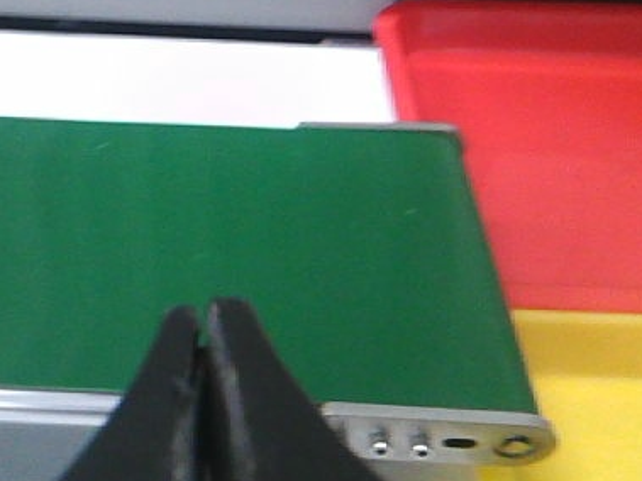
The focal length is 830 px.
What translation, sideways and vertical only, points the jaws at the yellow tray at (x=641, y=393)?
18.6 cm right, 15.4 cm down

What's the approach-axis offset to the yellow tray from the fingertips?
19.5 cm

